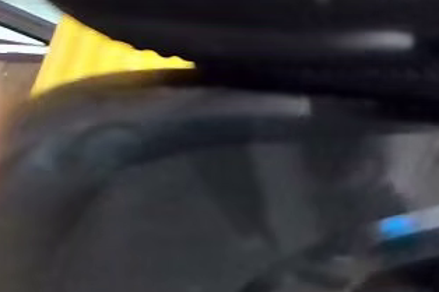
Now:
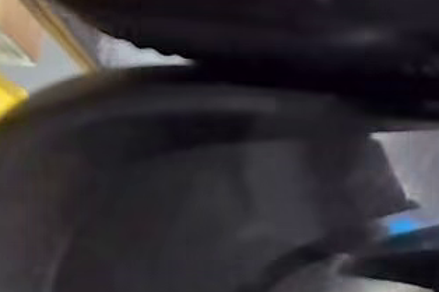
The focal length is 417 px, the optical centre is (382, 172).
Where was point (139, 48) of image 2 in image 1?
on the gripper
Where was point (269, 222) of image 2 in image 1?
moved
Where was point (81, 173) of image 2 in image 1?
on the gripper
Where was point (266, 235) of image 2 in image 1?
moved
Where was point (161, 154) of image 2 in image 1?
on the gripper
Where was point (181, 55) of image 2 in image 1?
on the gripper
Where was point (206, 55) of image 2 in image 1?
on the gripper
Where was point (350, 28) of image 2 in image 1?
on the gripper
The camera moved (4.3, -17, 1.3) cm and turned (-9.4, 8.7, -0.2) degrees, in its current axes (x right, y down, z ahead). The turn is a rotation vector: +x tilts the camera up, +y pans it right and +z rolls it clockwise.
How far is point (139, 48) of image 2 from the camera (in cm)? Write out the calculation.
In image 1: it moves with the camera, so can't triangulate
Depth ≈ 6.1 cm
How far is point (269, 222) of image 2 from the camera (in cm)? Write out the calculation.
In image 1: it moved, so can't triangulate
Depth ≈ 8.8 cm
